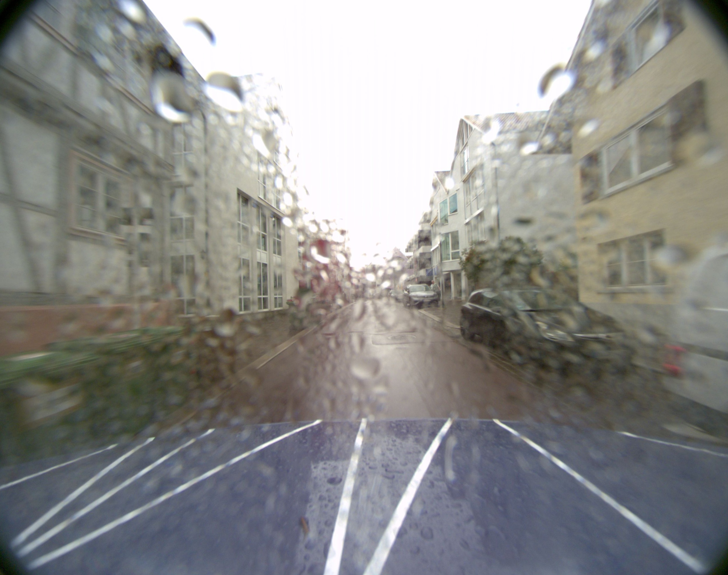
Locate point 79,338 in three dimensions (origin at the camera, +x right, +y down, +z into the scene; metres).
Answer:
(-4.62, 0.77, 4.13)

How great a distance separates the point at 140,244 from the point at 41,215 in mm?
1134

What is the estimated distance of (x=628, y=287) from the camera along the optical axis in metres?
7.09

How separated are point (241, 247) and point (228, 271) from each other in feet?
6.14

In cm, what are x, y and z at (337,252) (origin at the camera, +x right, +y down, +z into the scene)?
(-393, -530, 3585)

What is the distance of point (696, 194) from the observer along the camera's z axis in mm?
5359

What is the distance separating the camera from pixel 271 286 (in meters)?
14.8

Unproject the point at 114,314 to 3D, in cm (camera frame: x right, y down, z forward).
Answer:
(-467, 44, 475)

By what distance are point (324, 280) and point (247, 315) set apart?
22176mm

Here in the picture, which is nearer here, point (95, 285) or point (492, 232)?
point (95, 285)

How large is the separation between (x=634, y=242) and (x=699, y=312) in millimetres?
7446

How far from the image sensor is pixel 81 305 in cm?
430

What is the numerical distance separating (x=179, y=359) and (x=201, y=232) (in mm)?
9223

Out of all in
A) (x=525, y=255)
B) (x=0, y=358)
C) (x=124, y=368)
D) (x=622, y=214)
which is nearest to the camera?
(x=124, y=368)

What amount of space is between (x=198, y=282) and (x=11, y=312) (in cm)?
757

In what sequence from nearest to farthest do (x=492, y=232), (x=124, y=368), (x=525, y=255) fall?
(x=124, y=368) → (x=525, y=255) → (x=492, y=232)

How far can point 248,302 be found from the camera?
42.6 ft

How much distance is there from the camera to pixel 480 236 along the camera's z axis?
19.1 m

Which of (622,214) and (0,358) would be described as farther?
(622,214)

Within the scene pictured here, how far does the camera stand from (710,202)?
5.15 metres

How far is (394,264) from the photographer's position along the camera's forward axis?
7336 centimetres

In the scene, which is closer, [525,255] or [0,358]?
[0,358]

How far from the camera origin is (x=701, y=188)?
5.27 m
